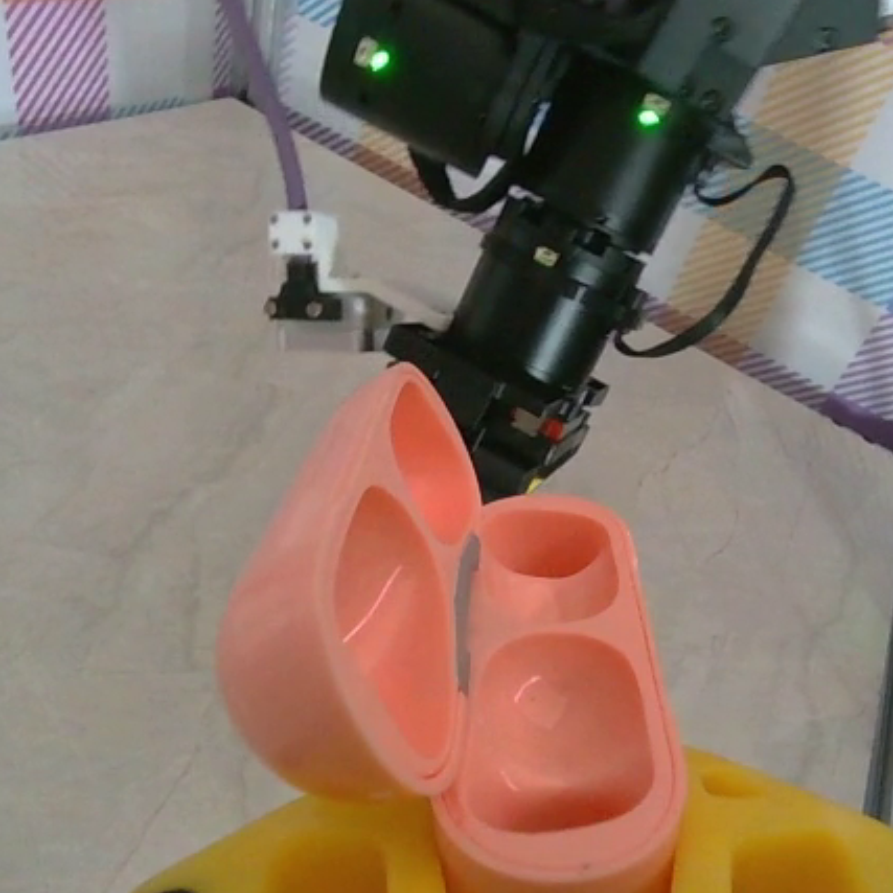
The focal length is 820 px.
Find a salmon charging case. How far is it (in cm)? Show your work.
Pixel: (546, 766)
Edge pixels: (295, 483), (668, 882)
Apparent size = sqrt((668 - 295)**2 + (882 - 483)**2) = 546 px
Physical size ~ 4.3 cm
Distance = focal length * physical size / apparent size = 820 * 4.3 / 546 = 6.5 cm
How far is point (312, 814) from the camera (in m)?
0.069
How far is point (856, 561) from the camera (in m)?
0.554
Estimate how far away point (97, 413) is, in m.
0.429
